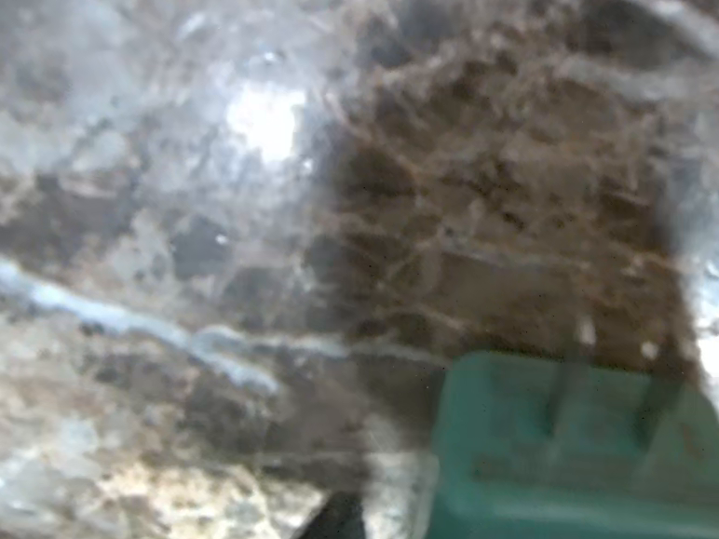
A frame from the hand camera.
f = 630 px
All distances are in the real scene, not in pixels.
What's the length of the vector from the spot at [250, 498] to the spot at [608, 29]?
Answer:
8.8 centimeters
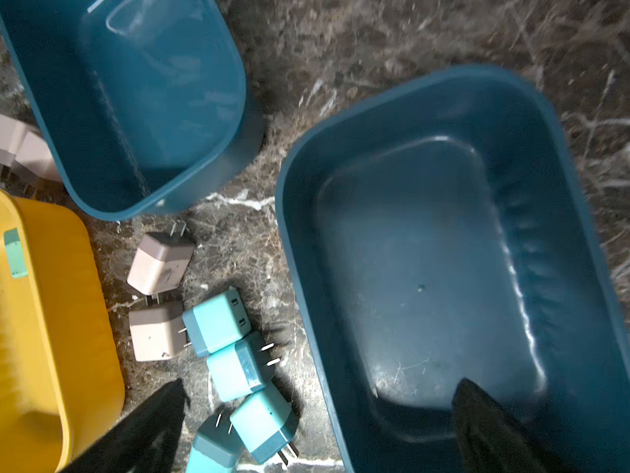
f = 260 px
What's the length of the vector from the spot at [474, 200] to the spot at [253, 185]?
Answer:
18.7 centimeters
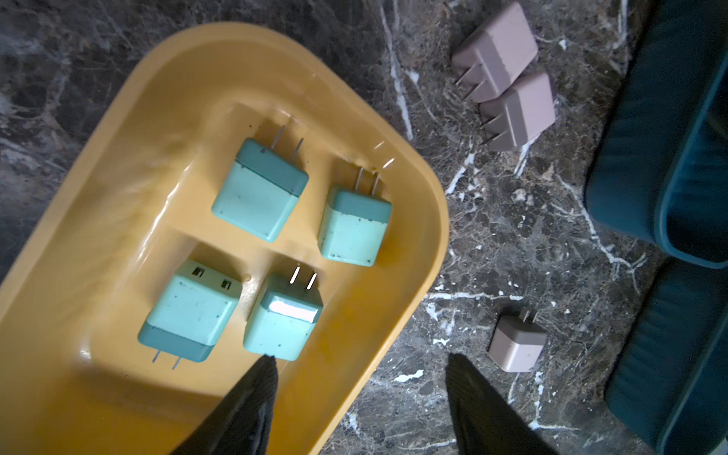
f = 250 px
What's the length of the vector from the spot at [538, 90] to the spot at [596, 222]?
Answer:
17.6 centimeters
